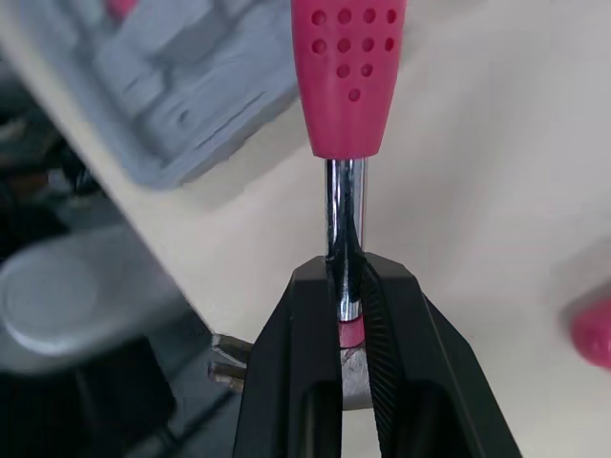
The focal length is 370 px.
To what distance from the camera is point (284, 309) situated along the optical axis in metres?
0.07

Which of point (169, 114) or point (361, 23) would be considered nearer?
point (361, 23)

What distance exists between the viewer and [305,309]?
6.8cm

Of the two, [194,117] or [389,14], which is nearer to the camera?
[389,14]

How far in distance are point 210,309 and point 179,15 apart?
0.12m

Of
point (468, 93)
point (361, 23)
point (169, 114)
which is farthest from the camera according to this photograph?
point (169, 114)

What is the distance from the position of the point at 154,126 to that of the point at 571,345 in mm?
184

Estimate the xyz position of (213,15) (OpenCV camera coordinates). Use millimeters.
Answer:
(-35, -81, 140)

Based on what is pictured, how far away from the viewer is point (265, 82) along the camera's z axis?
0.13 metres

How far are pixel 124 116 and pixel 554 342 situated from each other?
0.19 metres

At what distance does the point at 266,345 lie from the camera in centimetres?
6.5

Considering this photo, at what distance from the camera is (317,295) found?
7.2 centimetres

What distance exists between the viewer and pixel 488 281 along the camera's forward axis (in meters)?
0.14

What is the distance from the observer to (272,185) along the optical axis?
15.5cm

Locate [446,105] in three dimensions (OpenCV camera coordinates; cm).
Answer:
(5.1, -4.6, 13.6)

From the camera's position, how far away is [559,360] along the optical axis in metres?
0.14

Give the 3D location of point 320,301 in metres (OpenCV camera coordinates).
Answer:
(0.003, 0.013, 0.070)

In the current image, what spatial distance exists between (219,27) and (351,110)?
0.09 metres

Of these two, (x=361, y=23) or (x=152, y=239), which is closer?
(x=361, y=23)

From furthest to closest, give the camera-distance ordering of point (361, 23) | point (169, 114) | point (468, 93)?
point (169, 114), point (468, 93), point (361, 23)

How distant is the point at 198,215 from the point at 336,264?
3.52 inches

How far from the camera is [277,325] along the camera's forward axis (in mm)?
69

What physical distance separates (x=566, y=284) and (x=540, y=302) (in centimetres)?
1.1
